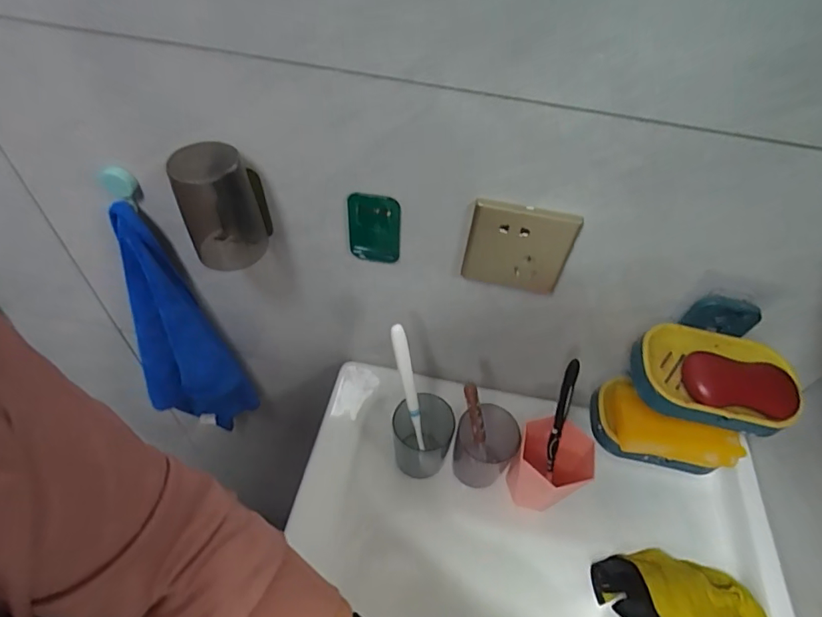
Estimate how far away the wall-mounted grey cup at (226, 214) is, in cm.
40.8
